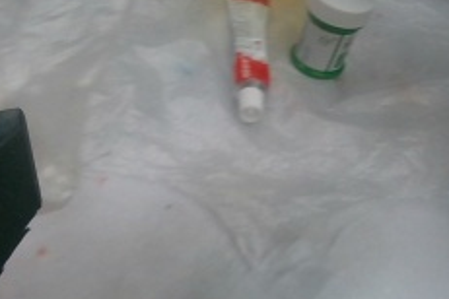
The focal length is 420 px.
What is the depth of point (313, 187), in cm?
22.6
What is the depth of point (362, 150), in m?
0.247
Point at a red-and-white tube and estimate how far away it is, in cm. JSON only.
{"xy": [249, 6], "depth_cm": 30.5}
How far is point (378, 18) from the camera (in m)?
0.338
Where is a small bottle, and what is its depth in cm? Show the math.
Position in the image: (341, 4)
Endpoints: (307, 14), (353, 36)
Size in pixels = √((353 - 307)² + (36 - 14)²) = 51 px
True size ≈ 3.0 cm
Distance = focal length × true size / size in pixels = 420 × 3.0 / 51 = 24.7 cm
